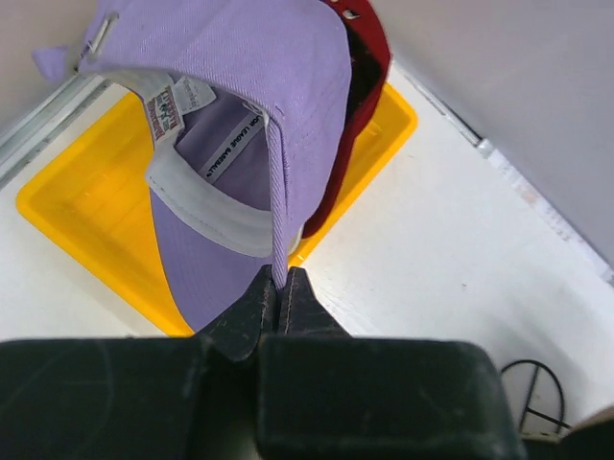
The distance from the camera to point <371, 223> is 0.50 m.
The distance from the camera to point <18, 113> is 0.41 m.
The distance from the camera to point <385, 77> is 0.36 m.
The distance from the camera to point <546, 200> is 0.58 m.
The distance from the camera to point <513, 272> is 0.55 m.
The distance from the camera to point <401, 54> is 0.53 m.
